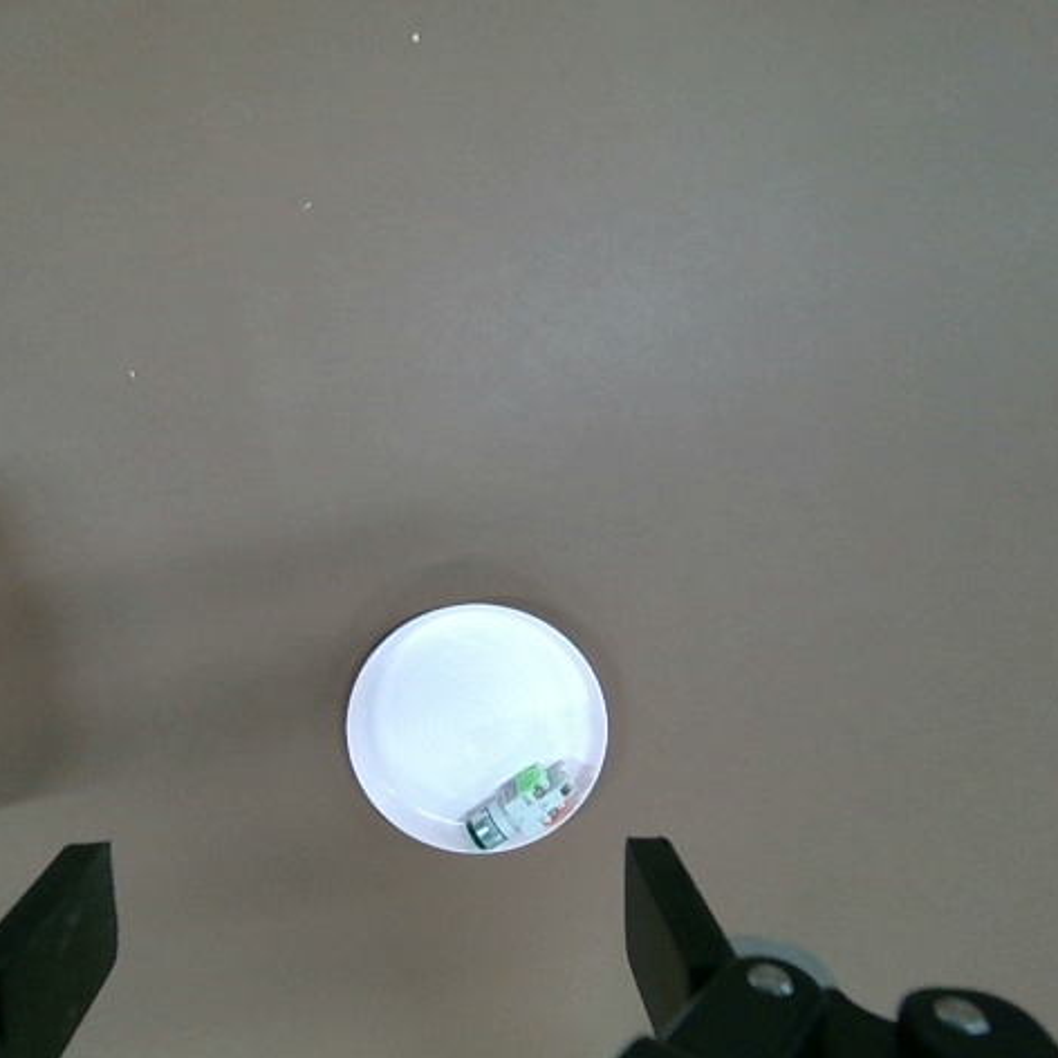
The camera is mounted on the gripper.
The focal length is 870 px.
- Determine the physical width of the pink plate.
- about 18.7cm
